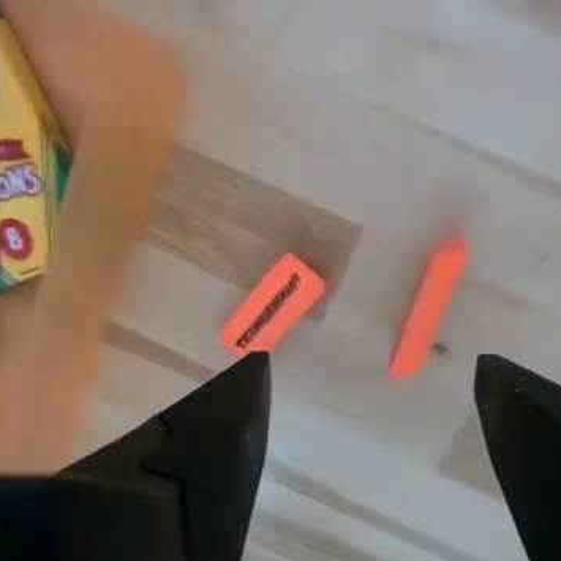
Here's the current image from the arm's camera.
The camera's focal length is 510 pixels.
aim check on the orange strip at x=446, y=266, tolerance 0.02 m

no

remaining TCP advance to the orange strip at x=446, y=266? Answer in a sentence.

Along the tool axis, the orange strip at x=446, y=266 sits beyond the tool tip by 0.09 m.

